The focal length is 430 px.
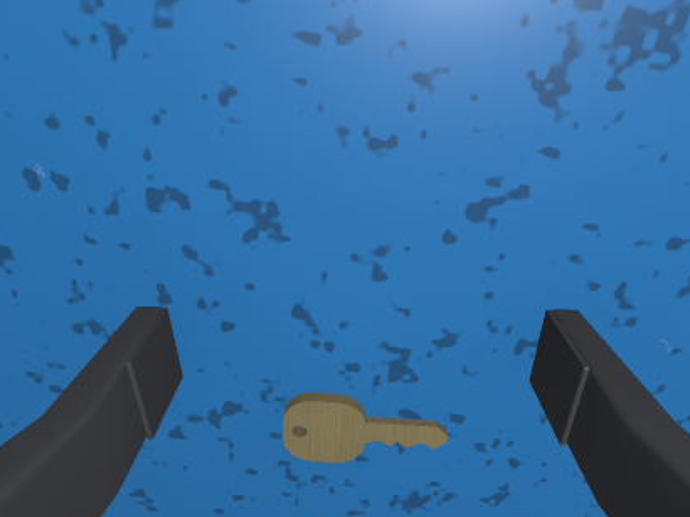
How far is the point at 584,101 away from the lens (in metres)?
0.08

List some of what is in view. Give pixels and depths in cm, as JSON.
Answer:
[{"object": "key", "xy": [347, 428], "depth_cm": 11.3}]

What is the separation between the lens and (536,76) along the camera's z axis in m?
0.07

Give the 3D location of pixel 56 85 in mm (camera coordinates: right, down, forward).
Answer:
(-55, -33, 79)

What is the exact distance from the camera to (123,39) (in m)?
0.07

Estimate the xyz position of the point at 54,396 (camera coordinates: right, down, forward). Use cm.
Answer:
(-7.7, 3.6, 11.7)

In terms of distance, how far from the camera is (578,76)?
0.243 ft

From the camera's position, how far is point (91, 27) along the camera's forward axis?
7.4 centimetres

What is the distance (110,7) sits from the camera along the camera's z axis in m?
0.07

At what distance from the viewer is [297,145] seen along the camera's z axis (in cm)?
8.2

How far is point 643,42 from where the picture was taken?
71 mm
